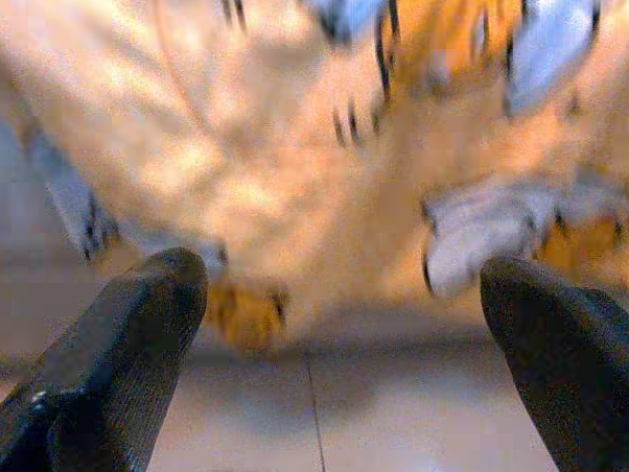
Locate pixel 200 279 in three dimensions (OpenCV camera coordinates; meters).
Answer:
(-0.027, 0.010, 0.101)

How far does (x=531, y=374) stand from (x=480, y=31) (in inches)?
14.73

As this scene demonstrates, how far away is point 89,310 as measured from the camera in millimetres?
70

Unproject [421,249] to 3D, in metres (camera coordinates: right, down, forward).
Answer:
(0.124, 0.015, 0.495)

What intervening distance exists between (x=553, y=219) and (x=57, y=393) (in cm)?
59.1

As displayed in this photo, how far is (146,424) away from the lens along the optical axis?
0.073 m

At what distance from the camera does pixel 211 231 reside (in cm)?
39.1

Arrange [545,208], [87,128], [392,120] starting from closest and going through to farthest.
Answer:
[87,128] < [392,120] < [545,208]

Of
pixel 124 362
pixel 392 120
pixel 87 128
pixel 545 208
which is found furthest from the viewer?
pixel 545 208

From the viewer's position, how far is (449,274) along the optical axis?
516mm

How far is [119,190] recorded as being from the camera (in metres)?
0.359

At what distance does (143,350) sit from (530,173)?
46.0cm

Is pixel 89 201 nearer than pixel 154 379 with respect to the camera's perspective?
No

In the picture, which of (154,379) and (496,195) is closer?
(154,379)

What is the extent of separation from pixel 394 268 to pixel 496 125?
193 mm

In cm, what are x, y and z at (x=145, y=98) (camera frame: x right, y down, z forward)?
(-13.6, -11.0, 33.8)

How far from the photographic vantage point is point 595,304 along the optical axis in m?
0.073

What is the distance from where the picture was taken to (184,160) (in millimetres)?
364

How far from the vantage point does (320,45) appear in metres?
0.351

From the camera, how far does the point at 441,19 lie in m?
0.363

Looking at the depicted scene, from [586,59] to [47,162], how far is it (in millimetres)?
519

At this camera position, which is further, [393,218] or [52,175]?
[393,218]

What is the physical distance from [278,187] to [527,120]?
0.258 m
